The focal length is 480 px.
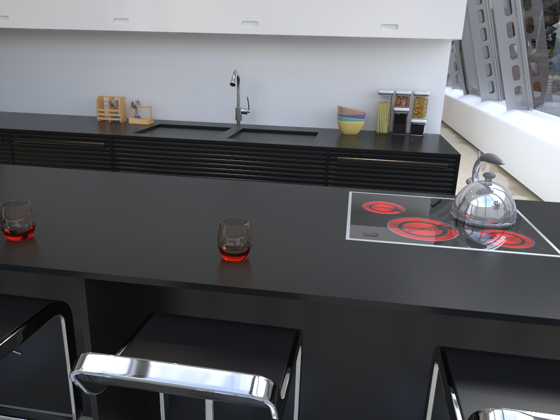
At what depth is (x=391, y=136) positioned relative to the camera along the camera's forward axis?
11.4 ft

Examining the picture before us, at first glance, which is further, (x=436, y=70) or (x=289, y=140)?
(x=436, y=70)

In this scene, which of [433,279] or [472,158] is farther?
[472,158]

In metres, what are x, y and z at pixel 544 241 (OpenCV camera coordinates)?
(0.83, 0.10, 1.53)

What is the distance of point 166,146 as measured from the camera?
3.18m

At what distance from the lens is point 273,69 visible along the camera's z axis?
3714mm

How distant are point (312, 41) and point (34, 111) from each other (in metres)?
2.43

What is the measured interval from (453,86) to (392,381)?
36.5ft

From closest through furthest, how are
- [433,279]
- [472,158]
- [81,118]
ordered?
[433,279] < [81,118] < [472,158]

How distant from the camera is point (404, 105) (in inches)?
137

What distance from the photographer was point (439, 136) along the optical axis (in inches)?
140

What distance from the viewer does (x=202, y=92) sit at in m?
3.85

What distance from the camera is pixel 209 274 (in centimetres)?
124

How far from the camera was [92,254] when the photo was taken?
134cm

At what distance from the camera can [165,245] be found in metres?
1.41

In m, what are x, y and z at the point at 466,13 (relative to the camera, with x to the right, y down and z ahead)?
(3.62, -3.81, 9.42)

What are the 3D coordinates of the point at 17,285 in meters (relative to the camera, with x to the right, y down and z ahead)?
(-0.91, 0.26, 1.67)

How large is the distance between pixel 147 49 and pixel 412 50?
2.03 metres

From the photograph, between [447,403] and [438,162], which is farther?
[438,162]

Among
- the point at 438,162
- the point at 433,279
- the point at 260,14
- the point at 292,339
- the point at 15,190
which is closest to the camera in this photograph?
the point at 292,339

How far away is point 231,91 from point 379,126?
1185mm

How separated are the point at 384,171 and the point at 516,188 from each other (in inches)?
129

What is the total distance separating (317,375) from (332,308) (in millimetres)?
254
